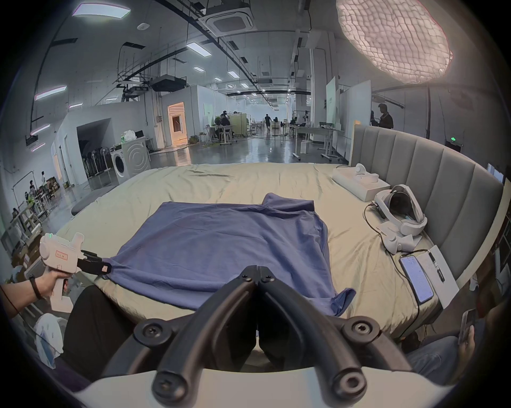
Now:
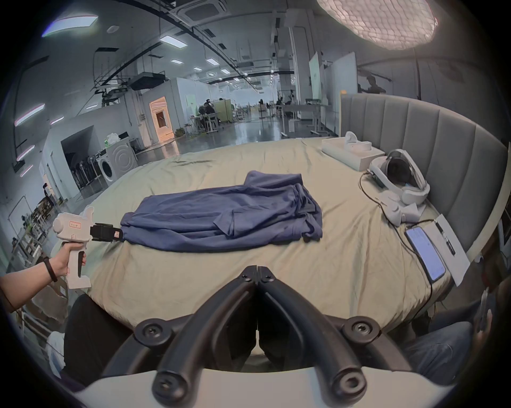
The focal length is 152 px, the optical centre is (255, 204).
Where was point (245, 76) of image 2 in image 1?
[263, 92]
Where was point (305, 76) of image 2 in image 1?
[321, 98]
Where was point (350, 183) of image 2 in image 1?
[355, 212]
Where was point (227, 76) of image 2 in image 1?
[245, 90]
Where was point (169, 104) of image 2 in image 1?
[187, 110]
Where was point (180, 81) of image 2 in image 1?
[199, 89]
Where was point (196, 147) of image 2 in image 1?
[208, 156]
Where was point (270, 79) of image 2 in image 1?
[286, 97]
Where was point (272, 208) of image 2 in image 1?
[286, 229]
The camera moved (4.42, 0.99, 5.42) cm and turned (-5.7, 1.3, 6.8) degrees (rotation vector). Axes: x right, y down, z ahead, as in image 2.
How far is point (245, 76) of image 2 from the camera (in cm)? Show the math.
In image 1: (263, 92)
Lens distortion: too large to triangulate
Depth ≈ 526.5 cm
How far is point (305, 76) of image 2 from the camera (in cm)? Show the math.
In image 1: (321, 98)
Lens distortion: too large to triangulate
Depth ≈ 407.5 cm
